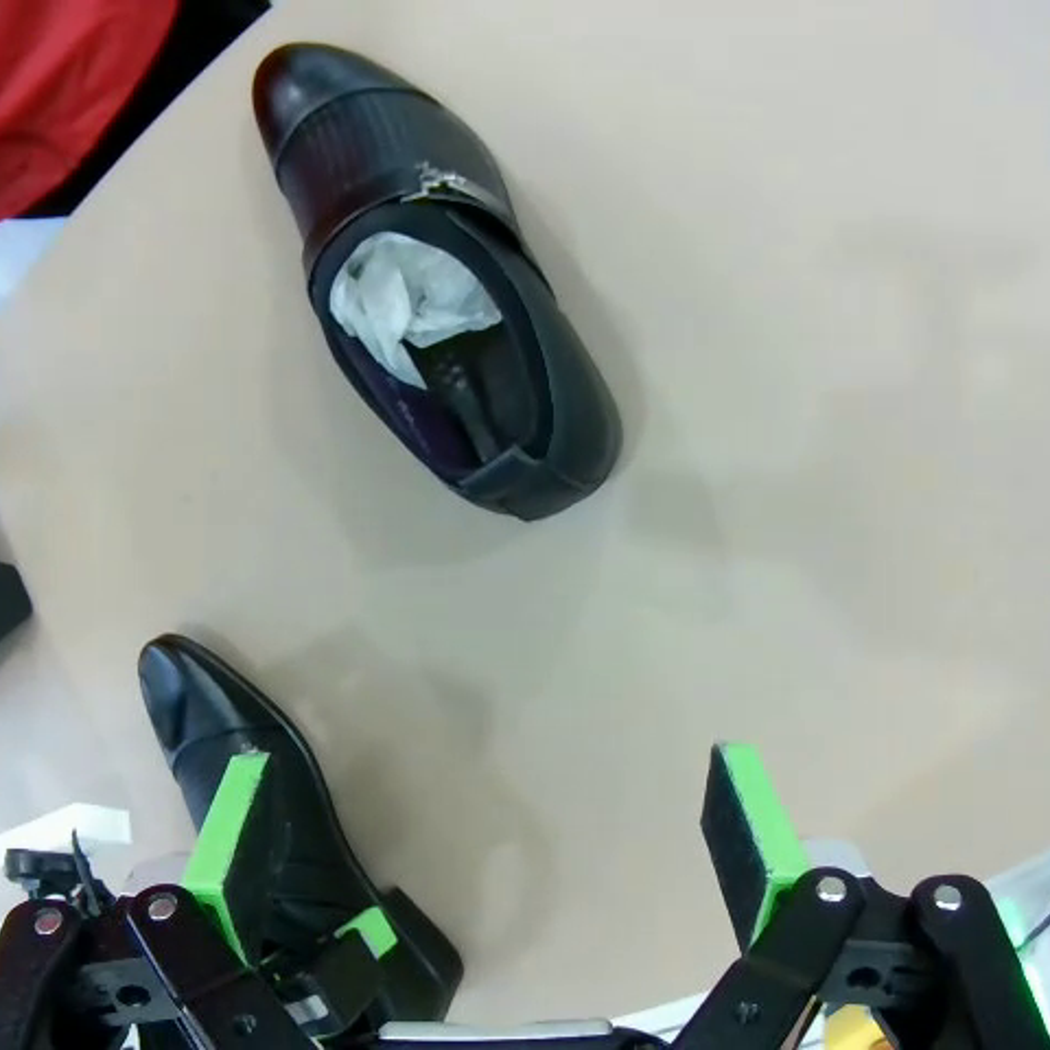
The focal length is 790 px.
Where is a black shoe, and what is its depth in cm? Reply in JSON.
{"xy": [364, 130], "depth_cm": 31.0}
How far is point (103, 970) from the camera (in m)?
0.08
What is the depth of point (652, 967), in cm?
38.4
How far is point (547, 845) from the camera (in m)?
0.39
